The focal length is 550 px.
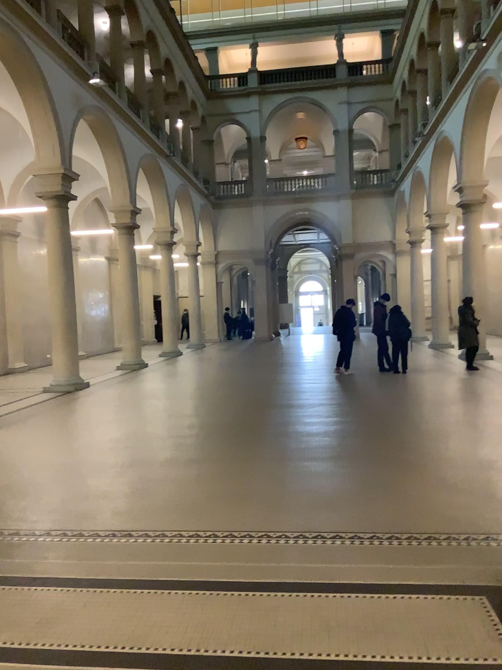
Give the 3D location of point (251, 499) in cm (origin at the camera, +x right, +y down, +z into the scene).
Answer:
(1, 139, 448)

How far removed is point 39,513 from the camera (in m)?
4.28

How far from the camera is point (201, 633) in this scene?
2.68 meters

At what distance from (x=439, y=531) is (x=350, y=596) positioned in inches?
40.7

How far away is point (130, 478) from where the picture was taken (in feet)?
16.3

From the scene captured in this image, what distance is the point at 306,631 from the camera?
2672 millimetres

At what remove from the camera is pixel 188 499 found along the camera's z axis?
4.51m

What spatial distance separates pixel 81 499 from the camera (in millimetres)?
4512

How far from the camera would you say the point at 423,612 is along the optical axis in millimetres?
2807

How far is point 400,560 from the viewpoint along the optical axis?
3377 mm

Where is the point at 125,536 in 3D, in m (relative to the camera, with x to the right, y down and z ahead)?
(-0.87, 1.46, 3.87)

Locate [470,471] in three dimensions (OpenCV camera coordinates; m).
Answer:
(1.89, 1.23, 4.76)

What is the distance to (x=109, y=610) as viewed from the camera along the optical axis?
295cm

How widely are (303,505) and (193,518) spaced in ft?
2.82
